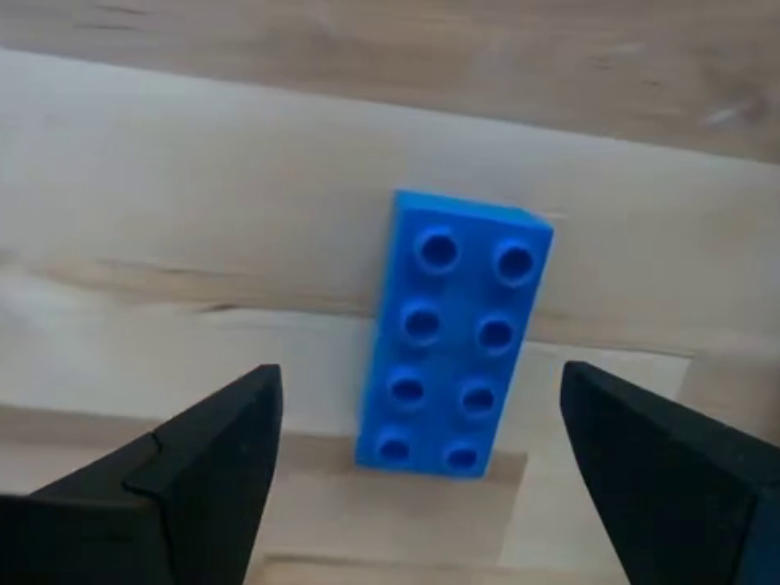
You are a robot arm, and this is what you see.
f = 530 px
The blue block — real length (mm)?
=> 73 mm
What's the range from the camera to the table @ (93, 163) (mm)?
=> 123 mm
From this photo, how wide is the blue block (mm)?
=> 36 mm
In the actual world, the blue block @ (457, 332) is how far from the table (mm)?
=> 95 mm
